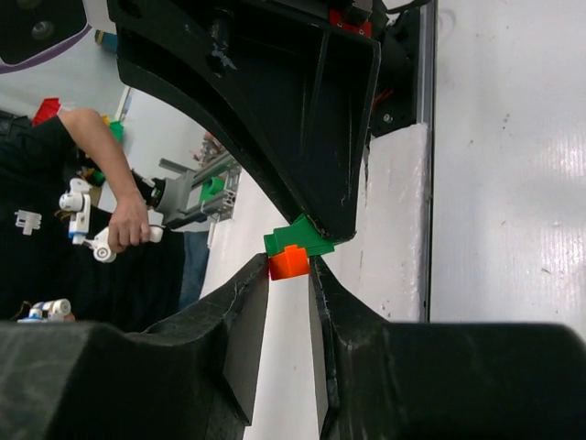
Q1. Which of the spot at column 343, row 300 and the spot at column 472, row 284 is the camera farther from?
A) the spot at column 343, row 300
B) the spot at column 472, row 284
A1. B) the spot at column 472, row 284

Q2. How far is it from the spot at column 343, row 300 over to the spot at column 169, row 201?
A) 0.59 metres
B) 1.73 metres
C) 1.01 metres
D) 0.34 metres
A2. C) 1.01 metres

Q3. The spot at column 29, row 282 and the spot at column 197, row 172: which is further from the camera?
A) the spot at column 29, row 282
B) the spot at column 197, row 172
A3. B) the spot at column 197, row 172

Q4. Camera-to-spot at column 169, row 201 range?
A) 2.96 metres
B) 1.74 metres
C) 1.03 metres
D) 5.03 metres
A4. C) 1.03 metres

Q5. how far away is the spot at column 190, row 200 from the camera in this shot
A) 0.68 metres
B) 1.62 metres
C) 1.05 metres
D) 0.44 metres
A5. C) 1.05 metres

